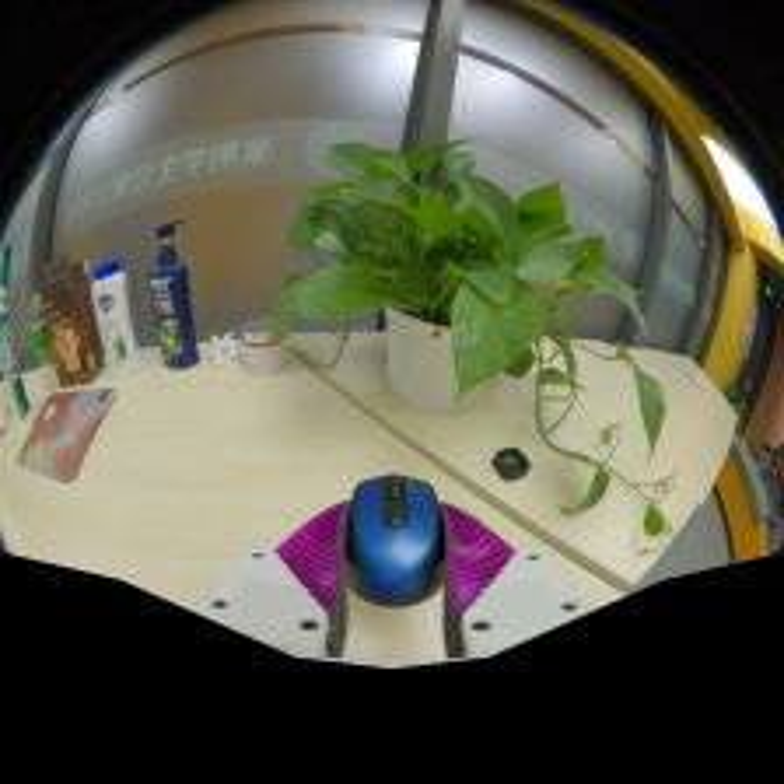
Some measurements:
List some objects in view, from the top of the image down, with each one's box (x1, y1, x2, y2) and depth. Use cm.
1. potted green plant: [273, 140, 676, 539]; 23.1 cm
2. dark blue pump bottle: [147, 220, 200, 368]; 33.4 cm
3. white cup: [238, 318, 287, 378]; 41.4 cm
4. small white figurine: [210, 332, 242, 371]; 44.2 cm
5. small black object: [494, 448, 528, 480]; 32.6 cm

